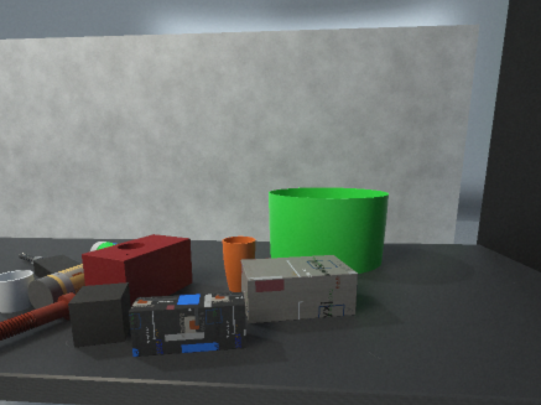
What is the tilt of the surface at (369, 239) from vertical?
Roughly 2°.
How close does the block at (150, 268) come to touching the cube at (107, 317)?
Roughly 1.3 centimetres.
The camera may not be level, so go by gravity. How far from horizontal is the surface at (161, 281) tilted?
Roughly 90°.
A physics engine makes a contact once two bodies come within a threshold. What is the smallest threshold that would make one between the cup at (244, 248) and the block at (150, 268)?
Roughly 5.8 centimetres.
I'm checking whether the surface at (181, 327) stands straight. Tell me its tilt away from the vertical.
Roughly 0°.
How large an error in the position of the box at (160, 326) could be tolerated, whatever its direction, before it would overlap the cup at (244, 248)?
Roughly 11.1 centimetres.
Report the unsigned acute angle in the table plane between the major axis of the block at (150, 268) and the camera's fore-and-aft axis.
Roughly 24°.
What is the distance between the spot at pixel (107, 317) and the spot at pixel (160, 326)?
Roughly 6.7 centimetres.
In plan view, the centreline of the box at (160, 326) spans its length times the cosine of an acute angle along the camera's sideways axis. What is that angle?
Roughly 8°.
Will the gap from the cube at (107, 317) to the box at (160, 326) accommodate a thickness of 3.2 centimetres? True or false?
False.
